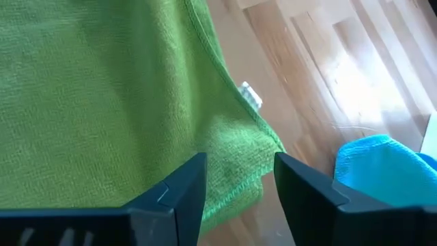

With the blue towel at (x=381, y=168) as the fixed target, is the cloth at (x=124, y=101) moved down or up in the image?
Down.
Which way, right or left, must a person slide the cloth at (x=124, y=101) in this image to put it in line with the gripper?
Right.
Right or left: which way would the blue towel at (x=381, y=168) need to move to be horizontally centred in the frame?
Left.
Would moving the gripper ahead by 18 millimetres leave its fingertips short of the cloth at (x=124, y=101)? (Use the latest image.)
Yes.
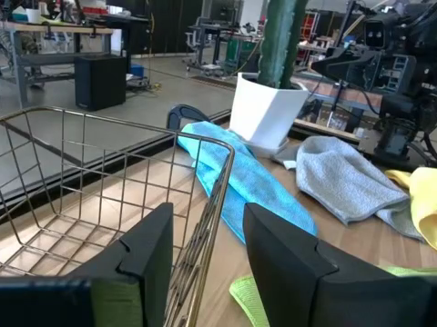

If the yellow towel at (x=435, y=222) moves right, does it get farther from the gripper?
Yes.
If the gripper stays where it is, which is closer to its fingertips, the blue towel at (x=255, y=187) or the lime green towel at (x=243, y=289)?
The lime green towel.
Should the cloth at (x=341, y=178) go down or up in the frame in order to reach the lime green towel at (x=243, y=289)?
Down.
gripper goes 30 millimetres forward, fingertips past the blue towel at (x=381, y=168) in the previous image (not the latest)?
No.
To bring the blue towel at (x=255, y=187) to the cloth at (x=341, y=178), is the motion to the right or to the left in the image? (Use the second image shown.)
Right.
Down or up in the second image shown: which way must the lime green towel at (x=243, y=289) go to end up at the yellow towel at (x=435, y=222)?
Up.
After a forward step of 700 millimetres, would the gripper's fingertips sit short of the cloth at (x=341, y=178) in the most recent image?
No.
